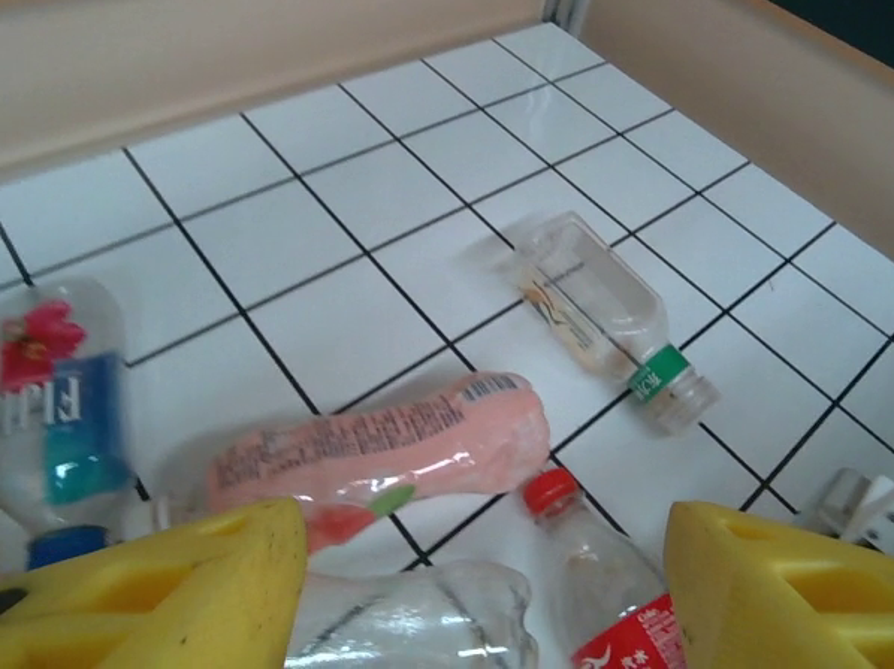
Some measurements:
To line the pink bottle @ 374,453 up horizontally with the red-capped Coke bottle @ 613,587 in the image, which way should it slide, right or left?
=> right
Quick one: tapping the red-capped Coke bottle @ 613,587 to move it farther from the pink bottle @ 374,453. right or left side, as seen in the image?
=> left
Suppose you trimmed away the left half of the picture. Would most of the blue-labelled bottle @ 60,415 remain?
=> no
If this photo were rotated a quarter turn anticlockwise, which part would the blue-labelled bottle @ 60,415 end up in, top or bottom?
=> bottom
